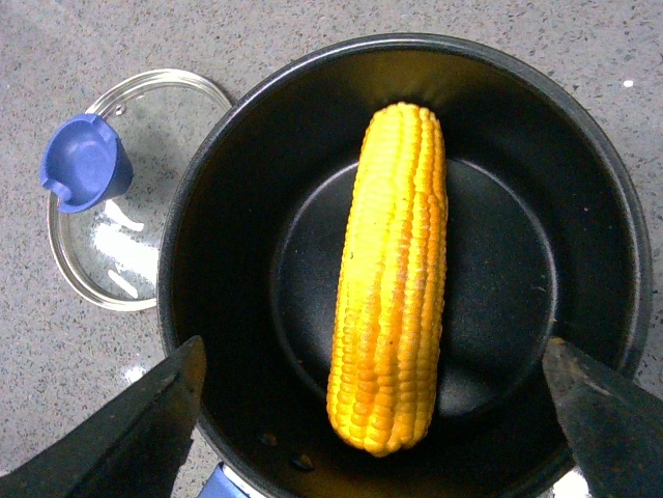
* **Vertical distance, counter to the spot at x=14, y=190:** 0 mm.
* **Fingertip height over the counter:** 125 mm.
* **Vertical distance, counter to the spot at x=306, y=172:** 25 mm.
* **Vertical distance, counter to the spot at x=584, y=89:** 0 mm.
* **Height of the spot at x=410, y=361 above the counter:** 45 mm.
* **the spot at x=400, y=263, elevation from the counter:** 50 mm.
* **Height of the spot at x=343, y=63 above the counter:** 83 mm.
